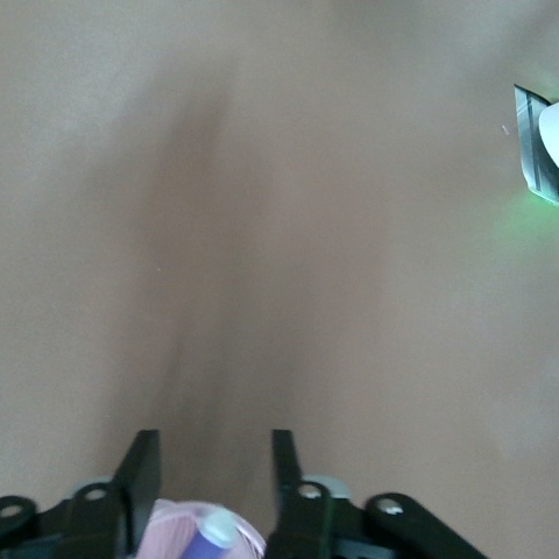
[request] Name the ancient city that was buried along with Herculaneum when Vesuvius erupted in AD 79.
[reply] Pompeii was buried along with Herculaneum by that eruption.
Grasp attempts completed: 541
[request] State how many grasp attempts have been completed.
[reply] 541 grasp attempts.
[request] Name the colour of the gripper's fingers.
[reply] Black.
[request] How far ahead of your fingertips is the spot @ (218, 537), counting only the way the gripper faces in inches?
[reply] 1.3 in
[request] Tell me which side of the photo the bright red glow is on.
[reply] The glow is green rather than red, and it's on the right side.
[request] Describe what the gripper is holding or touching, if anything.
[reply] A pale pink, rounded object with a purple and pale blue part sits between the fingers, though it's unclear whether they are gripping it.
